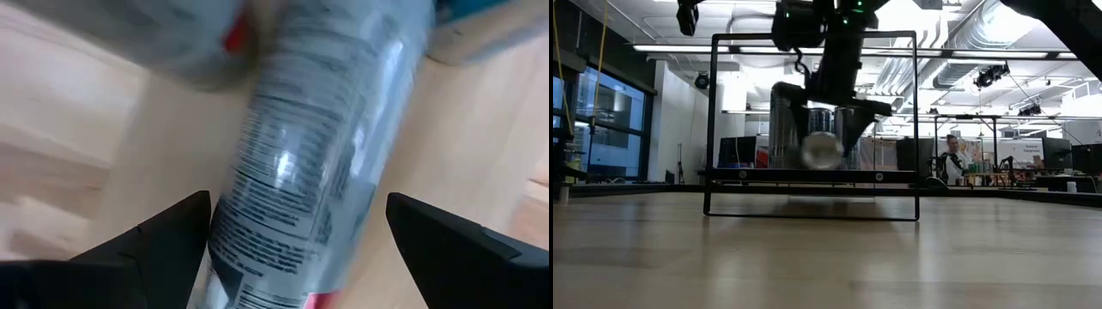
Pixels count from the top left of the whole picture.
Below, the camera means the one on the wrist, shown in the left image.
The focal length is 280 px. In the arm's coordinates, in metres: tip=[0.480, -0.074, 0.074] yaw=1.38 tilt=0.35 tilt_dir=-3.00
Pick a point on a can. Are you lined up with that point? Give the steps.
Can: at (313, 163)
Going straight down, the gripper lands at: (307, 201)
Offset right in the image: about 0.003 m
Offset up in the image: about 0.017 m
Image right, in the arm's axes = (cos(yaw), sin(yaw)) = (cos(1.38), sin(1.38)) = (0.190, 0.982)
Image up, in the arm's axes = (-sin(yaw), cos(yaw)) = (-0.982, 0.190)
Move = offset right * image right + offset up * image up = 0.003 * (0.190, 0.982) + 0.017 * (-0.982, 0.190) = (-0.016, 0.006) m
New position = tip + move = (0.480, -0.074) + (-0.016, 0.006) = (0.464, -0.068) m
Length of the move = sqrt((-0.016)^2 + 0.006^2) = 0.017 m
Lined up (within 0.02 m)? 0.017 < 0.02, so yes
